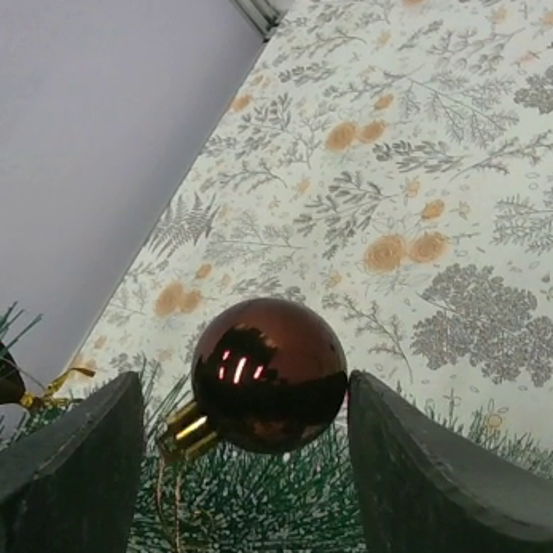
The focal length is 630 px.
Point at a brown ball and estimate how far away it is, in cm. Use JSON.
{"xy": [268, 362], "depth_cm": 15.1}
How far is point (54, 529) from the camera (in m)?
0.085
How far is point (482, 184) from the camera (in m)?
0.517
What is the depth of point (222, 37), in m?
0.920
